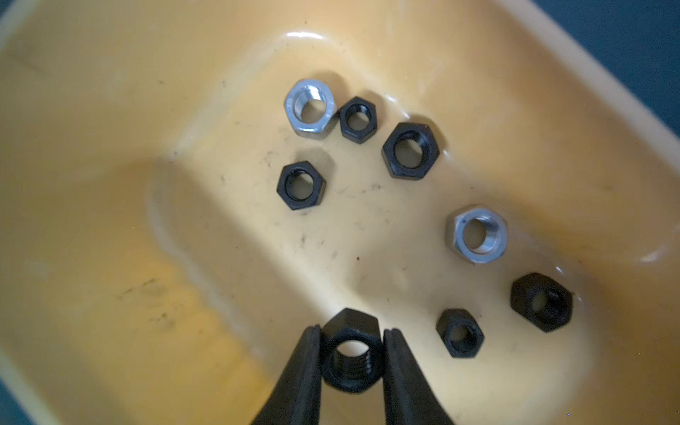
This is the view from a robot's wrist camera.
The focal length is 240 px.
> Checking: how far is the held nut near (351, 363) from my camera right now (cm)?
8.8cm
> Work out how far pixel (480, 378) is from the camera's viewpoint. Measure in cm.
11.8cm
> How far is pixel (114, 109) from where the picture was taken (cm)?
9.5cm
